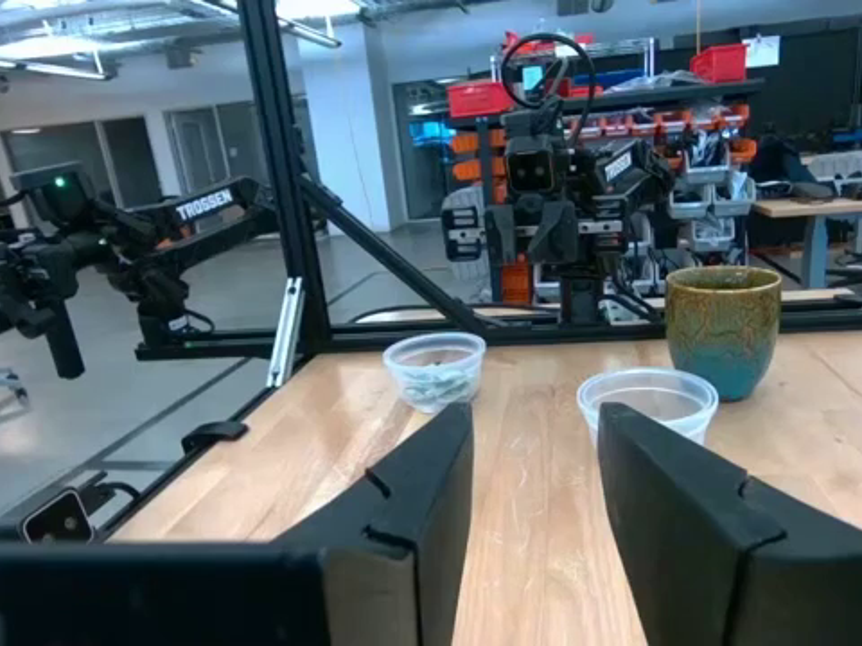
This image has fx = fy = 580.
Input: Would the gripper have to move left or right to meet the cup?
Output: right
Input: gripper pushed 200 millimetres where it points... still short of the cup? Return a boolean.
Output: True
